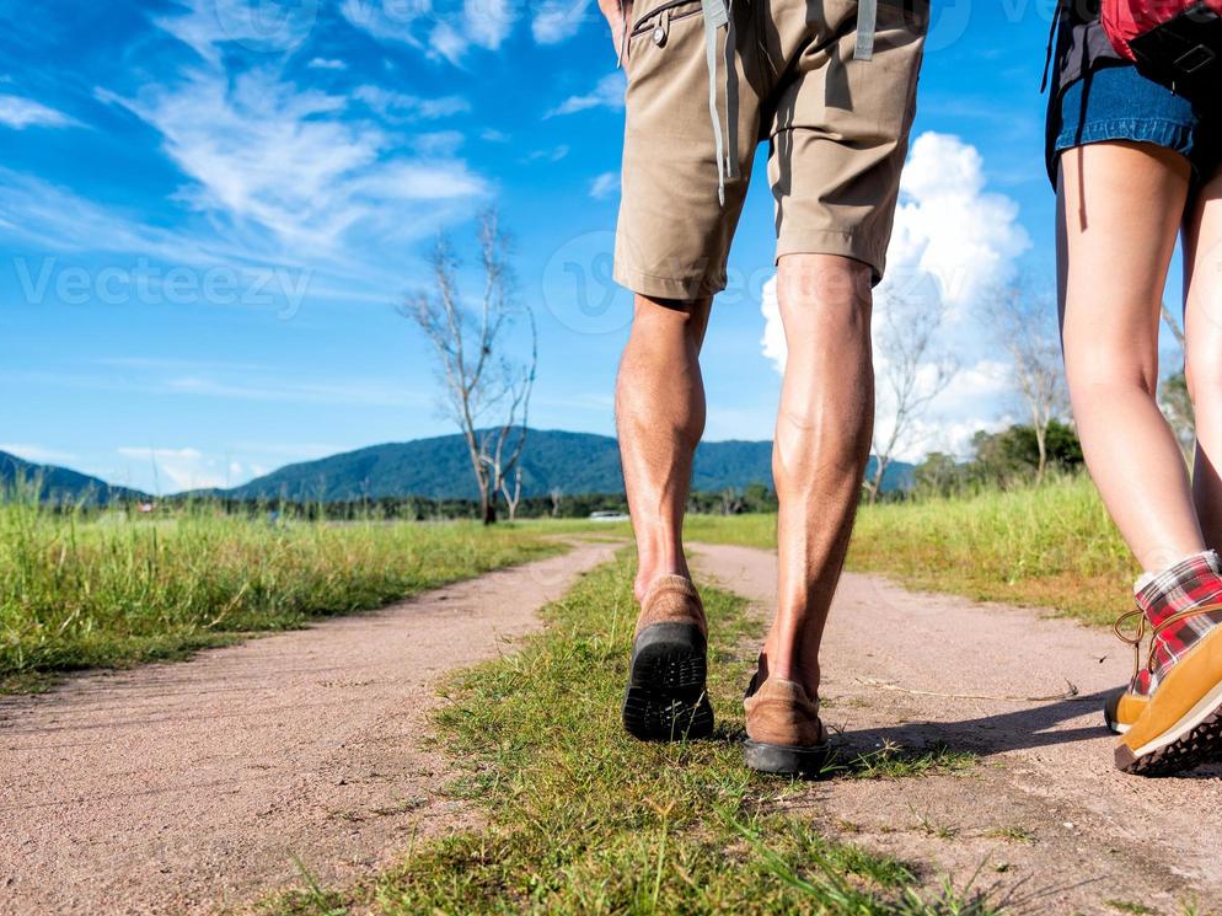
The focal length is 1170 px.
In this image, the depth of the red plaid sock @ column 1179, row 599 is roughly 4 ft.
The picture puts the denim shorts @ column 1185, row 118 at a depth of 4 ft.
